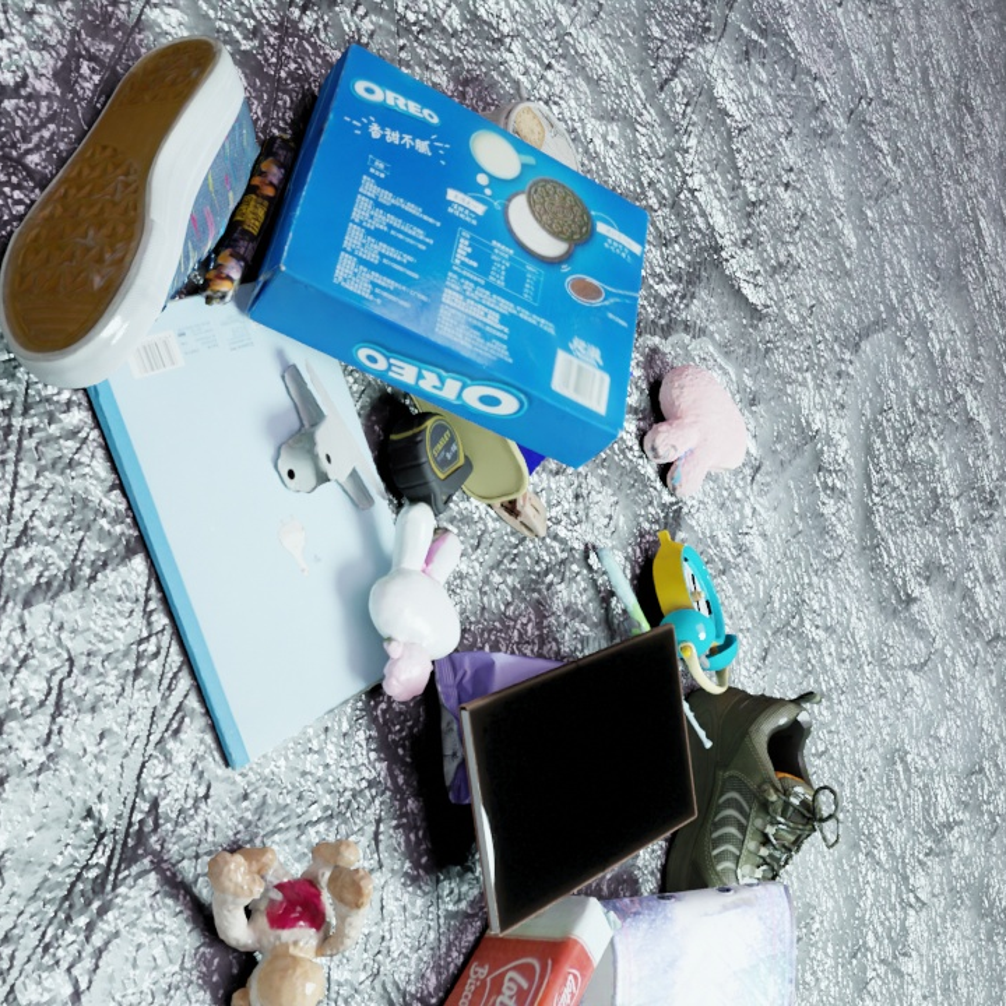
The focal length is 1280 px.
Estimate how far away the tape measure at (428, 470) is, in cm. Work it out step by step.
Endpoints: (437, 413), (437, 515)
Real size ≈ 6.6 cm
Size in the image = 515 - 413 = 102 px
Depth = focal length × real size / size in the image = 1280 × 6.6 / 102 = 82.8 cm
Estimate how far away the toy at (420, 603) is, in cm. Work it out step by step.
Endpoints: (415, 502), (412, 698)
Real size ≈ 12.1 cm
Size in the image = √((415 - 412)² + (698 - 502)²) = 196 px
Depth = focal length × real size / size in the image = 1280 × 12.1 / 196 = 79.0 cm
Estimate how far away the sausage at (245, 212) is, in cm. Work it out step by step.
Endpoints: (287, 137), (211, 304)
Real size ≈ 10.8 cm
Size in the image = √((287 - 211)² + (304 - 137)²) = 183 px
Depth = focal length × real size / size in the image = 1280 × 10.8 / 183 = 75.5 cm
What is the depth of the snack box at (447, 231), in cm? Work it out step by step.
Endpoints: (290, 177), (635, 341)
Real size ≈ 24.2 cm
Size in the image = √((635 - 290)² + (341 - 177)²) = 382 px
Depth = focal length × real size / size in the image = 1280 × 24.2 / 382 = 81.1 cm
